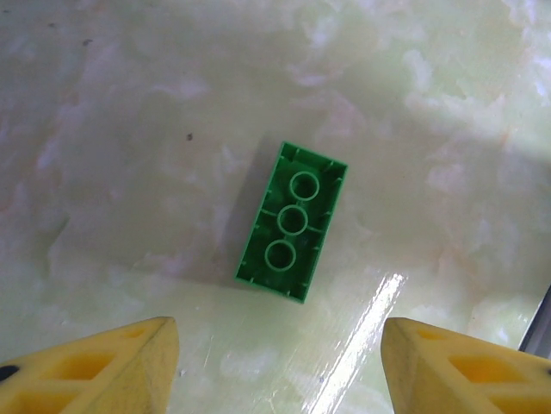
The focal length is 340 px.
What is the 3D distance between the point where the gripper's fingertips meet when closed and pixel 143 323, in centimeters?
3.6

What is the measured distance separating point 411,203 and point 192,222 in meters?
0.11

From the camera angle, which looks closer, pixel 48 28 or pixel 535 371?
pixel 535 371

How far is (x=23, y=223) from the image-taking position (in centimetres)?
15.4

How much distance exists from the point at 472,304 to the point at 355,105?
4.68 inches

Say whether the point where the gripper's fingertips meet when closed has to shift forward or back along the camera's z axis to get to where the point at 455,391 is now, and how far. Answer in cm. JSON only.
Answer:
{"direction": "back", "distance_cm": 3.8}

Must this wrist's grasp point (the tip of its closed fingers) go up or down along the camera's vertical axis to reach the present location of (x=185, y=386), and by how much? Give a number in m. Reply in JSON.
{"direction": "down", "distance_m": 0.051}

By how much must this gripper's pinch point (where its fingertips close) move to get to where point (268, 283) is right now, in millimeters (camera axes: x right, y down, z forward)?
(-4, 4, 53)

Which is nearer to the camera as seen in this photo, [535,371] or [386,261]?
[535,371]

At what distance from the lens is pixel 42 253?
0.15 metres

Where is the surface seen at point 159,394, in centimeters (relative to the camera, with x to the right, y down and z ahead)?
(-2.8, 4.5, 8.1)

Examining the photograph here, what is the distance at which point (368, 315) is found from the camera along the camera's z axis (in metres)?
0.16

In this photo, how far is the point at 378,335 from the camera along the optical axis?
0.16 m

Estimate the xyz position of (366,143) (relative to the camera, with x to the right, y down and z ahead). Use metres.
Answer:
(0.048, -0.033, 0.178)

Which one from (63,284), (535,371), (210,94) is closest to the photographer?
(535,371)

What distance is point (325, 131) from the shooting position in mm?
176

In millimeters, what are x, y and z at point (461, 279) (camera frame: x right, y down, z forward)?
(95, 37, 172)

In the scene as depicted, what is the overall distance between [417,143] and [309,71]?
0.07 m

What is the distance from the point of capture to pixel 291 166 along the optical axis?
0.520 feet

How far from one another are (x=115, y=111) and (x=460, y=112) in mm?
183

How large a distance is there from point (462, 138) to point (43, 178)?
215 millimetres

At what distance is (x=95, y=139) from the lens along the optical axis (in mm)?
163

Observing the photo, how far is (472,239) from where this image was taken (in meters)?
0.18

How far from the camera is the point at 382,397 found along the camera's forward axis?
0.16 metres

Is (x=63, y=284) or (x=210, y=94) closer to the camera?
(x=63, y=284)

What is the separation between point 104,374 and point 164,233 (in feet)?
0.34

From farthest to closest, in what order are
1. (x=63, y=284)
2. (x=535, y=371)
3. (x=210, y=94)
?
(x=210, y=94)
(x=63, y=284)
(x=535, y=371)
